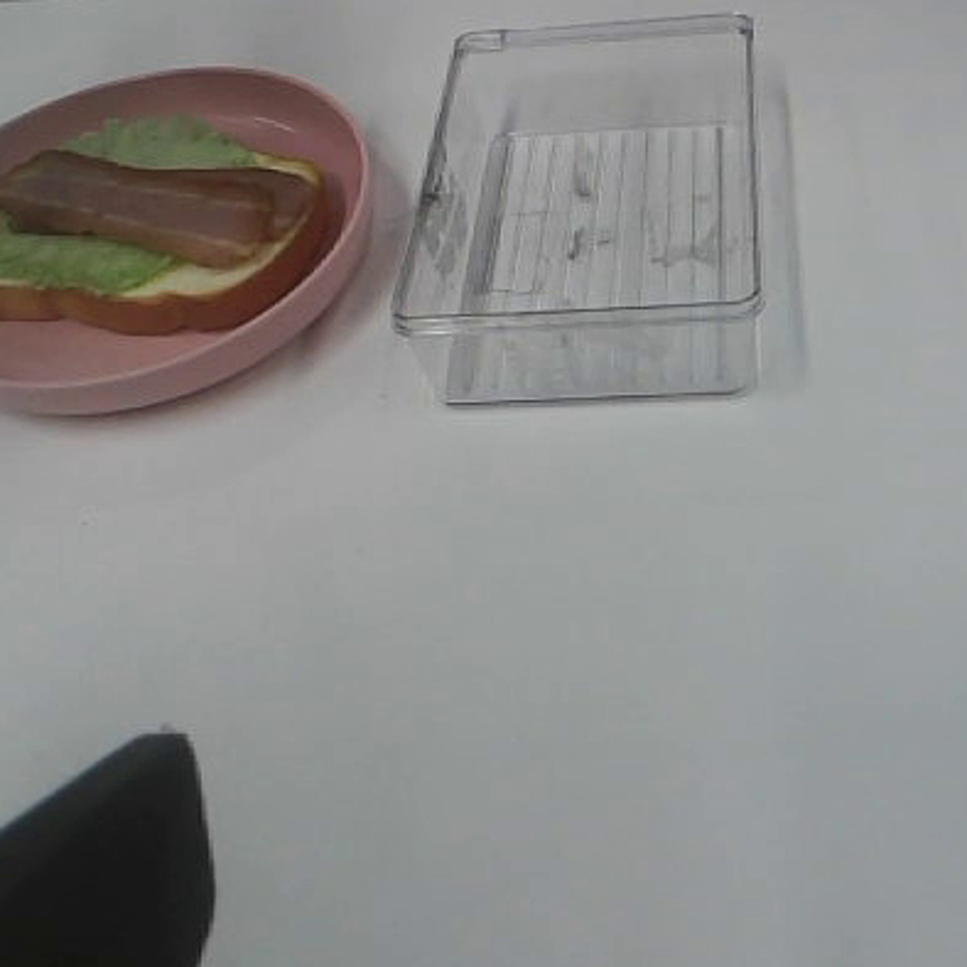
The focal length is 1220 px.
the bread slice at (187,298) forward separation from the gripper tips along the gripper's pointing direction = 15.0in
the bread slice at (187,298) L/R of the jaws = left
